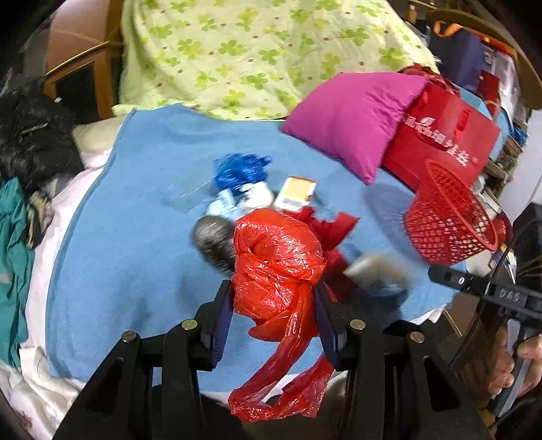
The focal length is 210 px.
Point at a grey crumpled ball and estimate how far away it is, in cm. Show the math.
Pixel: (213, 240)
Edge pixels: (214, 215), (214, 267)
Size in the image = 267 - 215 = 52 px
Physical size ~ 6.8 cm
Distance from the camera = focal length * physical size / size in the image = 210 * 6.8 / 52 = 27.5 cm
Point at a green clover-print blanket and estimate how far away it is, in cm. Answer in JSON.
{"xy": [253, 54], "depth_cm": 73.7}
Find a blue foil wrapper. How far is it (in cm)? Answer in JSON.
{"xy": [240, 169], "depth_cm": 34.8}
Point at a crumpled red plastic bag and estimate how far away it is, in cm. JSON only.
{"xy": [278, 257], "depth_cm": 10.1}
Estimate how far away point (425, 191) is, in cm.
30.3
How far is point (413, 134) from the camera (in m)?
0.439
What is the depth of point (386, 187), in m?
0.489
